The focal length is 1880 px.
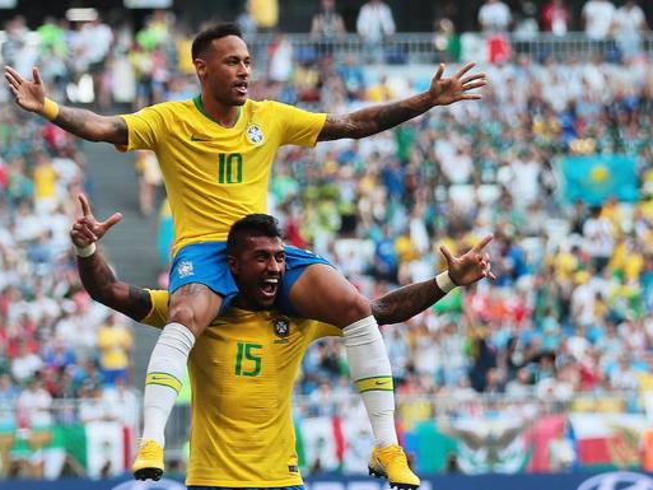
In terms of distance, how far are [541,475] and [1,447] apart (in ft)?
16.0

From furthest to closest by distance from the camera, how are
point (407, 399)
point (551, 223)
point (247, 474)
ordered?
point (551, 223), point (407, 399), point (247, 474)

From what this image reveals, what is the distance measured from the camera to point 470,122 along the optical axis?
2550cm

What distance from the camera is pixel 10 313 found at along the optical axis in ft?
69.0

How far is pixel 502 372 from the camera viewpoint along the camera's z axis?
20704mm

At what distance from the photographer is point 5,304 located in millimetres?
21228

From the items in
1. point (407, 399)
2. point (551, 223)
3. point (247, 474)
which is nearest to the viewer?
point (247, 474)

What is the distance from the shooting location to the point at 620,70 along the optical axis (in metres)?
27.1

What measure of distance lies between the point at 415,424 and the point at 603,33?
12.5m

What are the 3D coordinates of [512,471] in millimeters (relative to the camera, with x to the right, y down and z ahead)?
(1706, 2080, 17262)

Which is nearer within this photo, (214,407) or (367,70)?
(214,407)

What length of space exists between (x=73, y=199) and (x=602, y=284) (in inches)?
258

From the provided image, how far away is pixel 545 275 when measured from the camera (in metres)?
22.7

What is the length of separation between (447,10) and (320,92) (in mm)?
5547

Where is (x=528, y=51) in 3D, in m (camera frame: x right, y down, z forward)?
(2.99, -2.86, 27.83)

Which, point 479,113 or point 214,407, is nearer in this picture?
point 214,407

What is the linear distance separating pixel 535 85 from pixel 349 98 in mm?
2708

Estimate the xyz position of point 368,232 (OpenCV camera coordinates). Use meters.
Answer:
(0.52, -0.16, 23.15)

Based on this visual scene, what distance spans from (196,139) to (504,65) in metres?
17.3

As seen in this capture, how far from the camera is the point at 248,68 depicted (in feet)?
32.7

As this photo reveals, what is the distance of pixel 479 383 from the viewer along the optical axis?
2075 centimetres

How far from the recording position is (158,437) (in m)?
9.28

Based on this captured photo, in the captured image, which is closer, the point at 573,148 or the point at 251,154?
the point at 251,154
